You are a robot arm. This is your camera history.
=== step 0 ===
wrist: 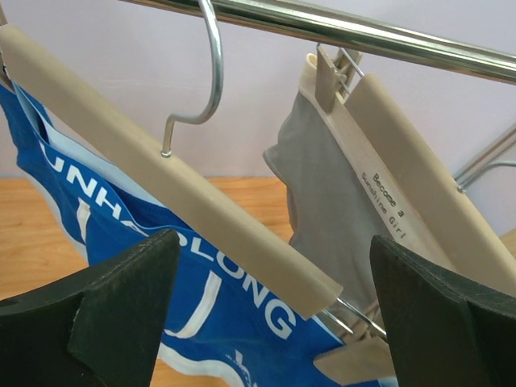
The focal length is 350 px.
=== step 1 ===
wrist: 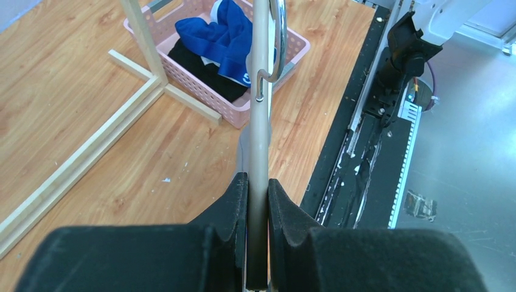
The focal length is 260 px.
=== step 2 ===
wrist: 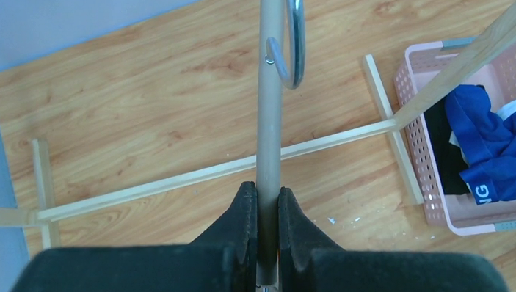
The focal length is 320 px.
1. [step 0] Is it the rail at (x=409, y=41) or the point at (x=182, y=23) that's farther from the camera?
the point at (x=182, y=23)
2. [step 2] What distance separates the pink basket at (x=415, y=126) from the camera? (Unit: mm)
494 millimeters
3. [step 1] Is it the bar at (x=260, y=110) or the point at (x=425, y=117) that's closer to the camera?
the bar at (x=260, y=110)
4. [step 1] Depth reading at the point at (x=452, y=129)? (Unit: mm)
543 millimeters
